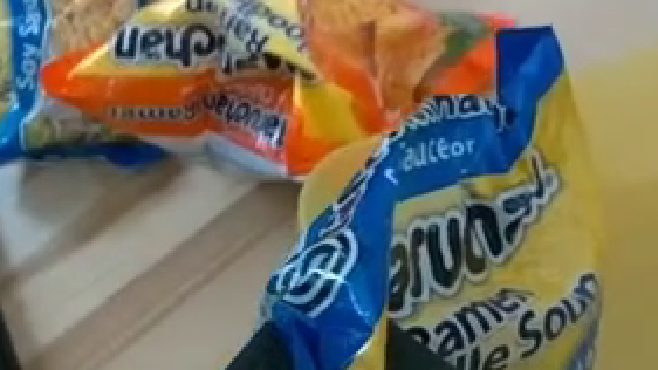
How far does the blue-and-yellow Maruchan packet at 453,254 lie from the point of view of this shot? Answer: Roughly 11.4 centimetres from the viewpoint.
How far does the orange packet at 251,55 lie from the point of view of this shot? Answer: Roughly 24.8 centimetres from the viewpoint.
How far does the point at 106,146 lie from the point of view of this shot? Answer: Roughly 32.1 centimetres from the viewpoint.
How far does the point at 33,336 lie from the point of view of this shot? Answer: Roughly 32.3 centimetres from the viewpoint.
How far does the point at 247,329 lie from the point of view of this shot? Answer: Roughly 28.7 centimetres from the viewpoint.
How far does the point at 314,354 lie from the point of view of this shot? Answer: Roughly 8.6 centimetres from the viewpoint.
